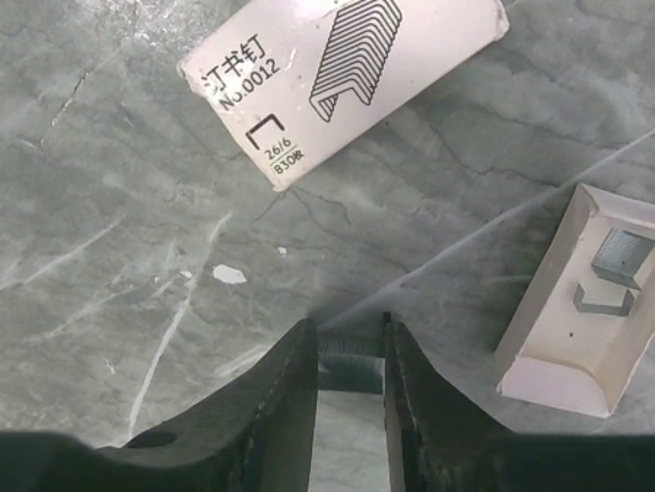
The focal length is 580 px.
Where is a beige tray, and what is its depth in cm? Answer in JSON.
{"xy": [609, 300], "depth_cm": 14.4}
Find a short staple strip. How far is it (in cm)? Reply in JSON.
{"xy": [353, 365], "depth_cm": 15.1}
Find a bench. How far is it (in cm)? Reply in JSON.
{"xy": [70, 250], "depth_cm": 14.0}
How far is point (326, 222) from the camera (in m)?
0.14
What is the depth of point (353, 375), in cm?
15.2
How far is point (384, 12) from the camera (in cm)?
9.7
